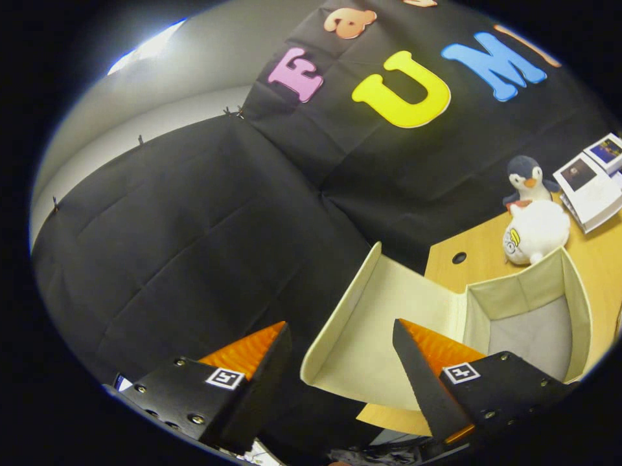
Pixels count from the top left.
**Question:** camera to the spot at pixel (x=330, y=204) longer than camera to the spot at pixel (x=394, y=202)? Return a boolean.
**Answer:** true

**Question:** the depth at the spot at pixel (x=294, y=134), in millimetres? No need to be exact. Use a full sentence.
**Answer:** The z-distance from the camera to the spot at pixel (x=294, y=134) is 953 millimetres.

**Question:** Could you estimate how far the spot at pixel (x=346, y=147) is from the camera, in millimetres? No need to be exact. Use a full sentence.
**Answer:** The spot at pixel (x=346, y=147) lies at roughly 852 millimetres from the camera.

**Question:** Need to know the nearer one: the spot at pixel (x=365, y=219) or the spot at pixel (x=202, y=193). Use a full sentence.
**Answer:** Between the spot at pixel (x=365, y=219) and the spot at pixel (x=202, y=193), the one closer to the camera is the spot at pixel (x=202, y=193).

